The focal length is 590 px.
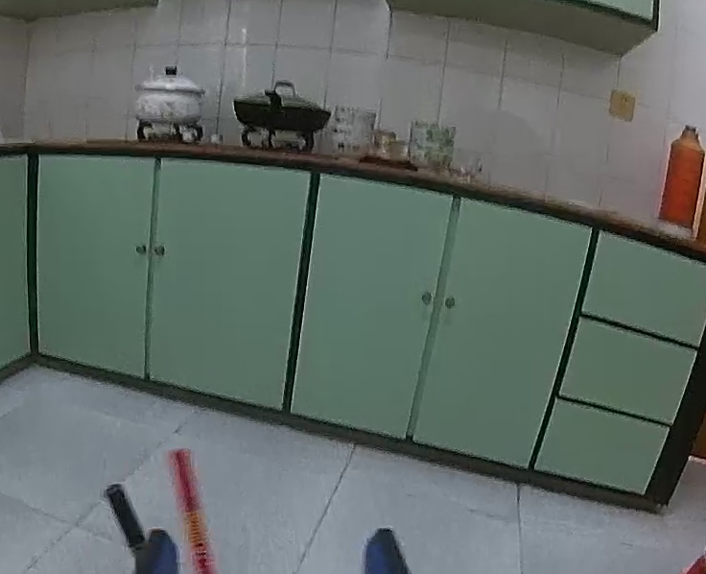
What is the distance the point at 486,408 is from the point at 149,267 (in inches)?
40.80

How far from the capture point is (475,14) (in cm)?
174.7

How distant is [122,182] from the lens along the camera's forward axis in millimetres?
1623

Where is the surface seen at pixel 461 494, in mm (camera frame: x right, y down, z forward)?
(298, 535, 1476)

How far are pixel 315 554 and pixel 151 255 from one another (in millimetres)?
976

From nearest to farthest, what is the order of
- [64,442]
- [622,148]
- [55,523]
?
1. [55,523]
2. [64,442]
3. [622,148]

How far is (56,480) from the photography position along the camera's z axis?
3.999 ft

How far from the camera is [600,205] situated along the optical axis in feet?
6.17

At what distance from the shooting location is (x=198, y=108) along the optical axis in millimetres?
1830

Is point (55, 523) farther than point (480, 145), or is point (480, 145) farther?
point (480, 145)

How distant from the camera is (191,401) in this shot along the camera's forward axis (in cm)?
174.4

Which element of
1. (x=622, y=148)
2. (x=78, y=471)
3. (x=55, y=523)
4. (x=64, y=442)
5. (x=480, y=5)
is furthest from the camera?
(x=622, y=148)

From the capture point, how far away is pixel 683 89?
173.3 centimetres

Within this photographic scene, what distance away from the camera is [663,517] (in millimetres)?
1501

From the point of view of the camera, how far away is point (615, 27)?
4.809 ft

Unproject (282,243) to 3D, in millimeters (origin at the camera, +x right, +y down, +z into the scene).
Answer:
(-184, -118, 1566)

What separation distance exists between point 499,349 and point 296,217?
0.62 meters

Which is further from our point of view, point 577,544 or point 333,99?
point 333,99

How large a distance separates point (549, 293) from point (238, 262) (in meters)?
0.83

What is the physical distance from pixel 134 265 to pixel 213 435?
0.56 m

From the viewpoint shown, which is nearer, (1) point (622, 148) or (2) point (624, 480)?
(2) point (624, 480)

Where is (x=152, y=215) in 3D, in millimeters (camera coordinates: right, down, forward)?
(-567, -220, 1627)

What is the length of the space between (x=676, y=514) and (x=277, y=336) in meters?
1.34
